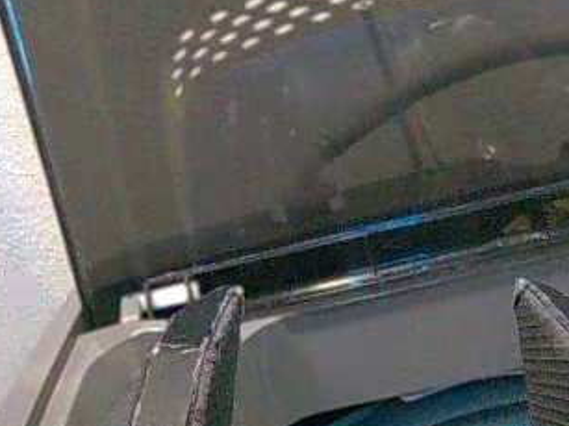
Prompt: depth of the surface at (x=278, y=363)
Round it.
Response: about 41 centimeters

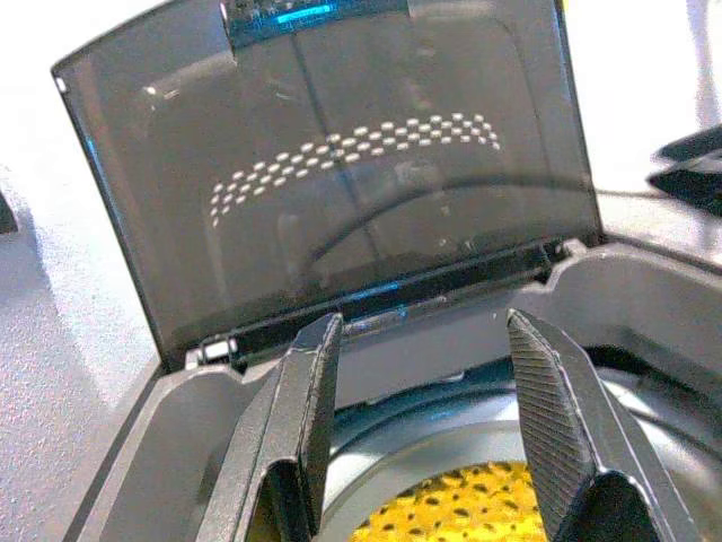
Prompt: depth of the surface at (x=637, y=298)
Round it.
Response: about 38 centimeters

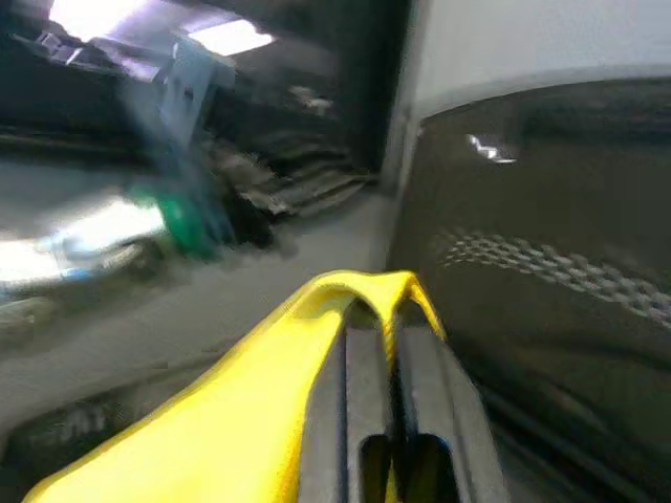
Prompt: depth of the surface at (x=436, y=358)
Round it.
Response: about 8 centimeters

